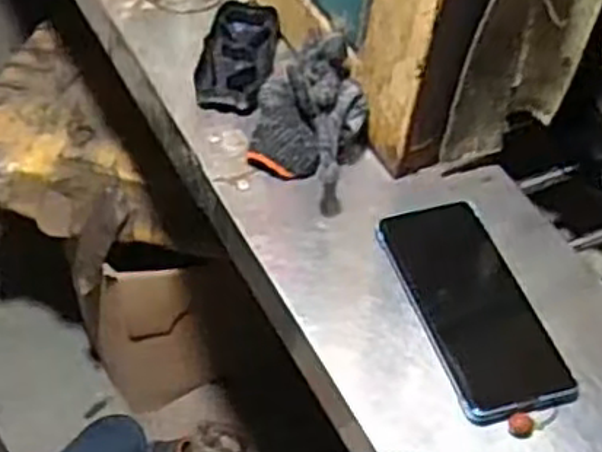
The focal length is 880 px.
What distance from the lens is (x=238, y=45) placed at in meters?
0.725

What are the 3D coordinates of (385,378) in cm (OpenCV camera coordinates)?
(5.4, 9.7, 56.4)

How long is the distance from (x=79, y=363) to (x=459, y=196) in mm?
819

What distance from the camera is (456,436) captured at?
0.533 meters

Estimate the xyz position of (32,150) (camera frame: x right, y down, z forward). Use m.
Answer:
(-0.312, -0.087, 1.016)

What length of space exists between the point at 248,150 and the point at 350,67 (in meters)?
0.097

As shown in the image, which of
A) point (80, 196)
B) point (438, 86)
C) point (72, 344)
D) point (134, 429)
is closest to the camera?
point (134, 429)

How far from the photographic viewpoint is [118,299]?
3.533ft

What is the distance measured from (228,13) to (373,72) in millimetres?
164

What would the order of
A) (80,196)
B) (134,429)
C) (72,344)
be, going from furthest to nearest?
(72,344) > (80,196) > (134,429)

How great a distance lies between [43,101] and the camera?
1063 millimetres

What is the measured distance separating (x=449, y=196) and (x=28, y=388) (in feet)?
2.651

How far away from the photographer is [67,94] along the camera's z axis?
107.7 cm

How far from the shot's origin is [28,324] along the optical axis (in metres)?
1.335

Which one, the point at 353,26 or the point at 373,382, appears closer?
the point at 373,382

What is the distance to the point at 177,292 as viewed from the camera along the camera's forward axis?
107.5 centimetres

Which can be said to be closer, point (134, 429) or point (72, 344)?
point (134, 429)

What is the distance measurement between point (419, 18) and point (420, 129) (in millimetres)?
88

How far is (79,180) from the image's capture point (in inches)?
39.47

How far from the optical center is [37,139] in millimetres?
1027

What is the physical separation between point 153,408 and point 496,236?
69.3cm

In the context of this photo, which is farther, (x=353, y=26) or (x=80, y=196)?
(x=80, y=196)

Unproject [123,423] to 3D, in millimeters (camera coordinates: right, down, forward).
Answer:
(-112, 124, 546)
